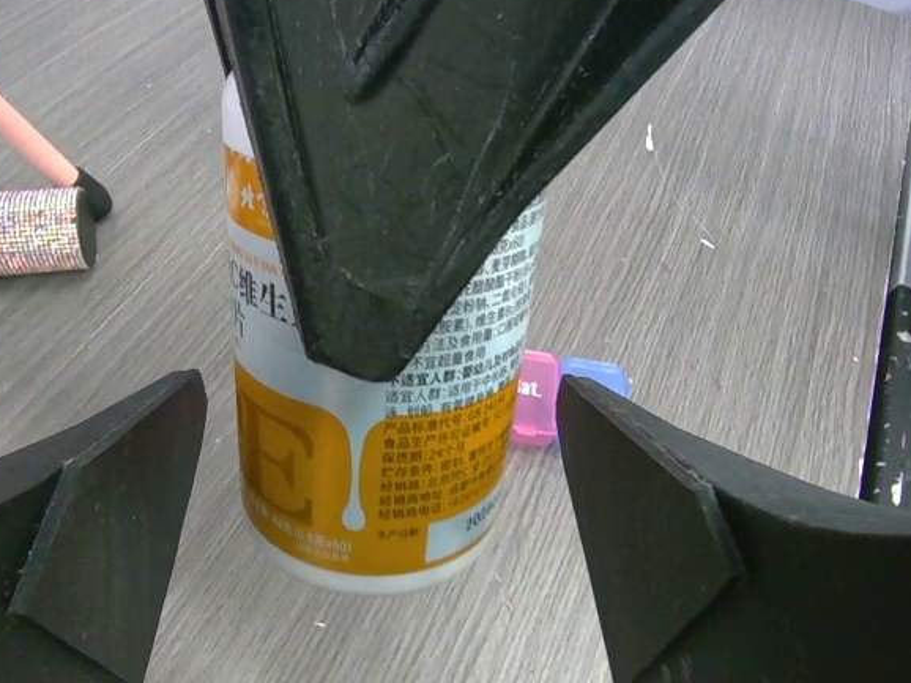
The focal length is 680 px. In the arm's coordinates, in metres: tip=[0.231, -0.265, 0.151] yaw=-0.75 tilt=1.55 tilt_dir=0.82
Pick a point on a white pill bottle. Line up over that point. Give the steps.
White pill bottle: at (386, 447)
Where the gripper would land: (363, 585)
Error right in the picture ≈ 0.000 m
Error up in the picture ≈ -0.034 m (measured in the arm's xy plane; from this camera angle, the point appears above the landing spot)
Picture right, in the arm's axes = (cos(yaw), sin(yaw)) = (cos(-0.75), sin(-0.75)) = (0.732, -0.682)
Picture up, in the arm's axes = (-sin(yaw), cos(yaw)) = (0.682, 0.732)
Move = error right × picture right + error up × picture up = 0.000 × (0.732, -0.682) + (-0.034) × (0.682, 0.732) = (-0.023, -0.025) m
Target = tip + move = (0.231, -0.265) + (-0.023, -0.025) = (0.208, -0.290) m
Distance to move = √((-0.023)² + (-0.025)²) = 0.034 m
Lined up before the move (within 0.02 m)? 0.034 ≥ 0.02, so no
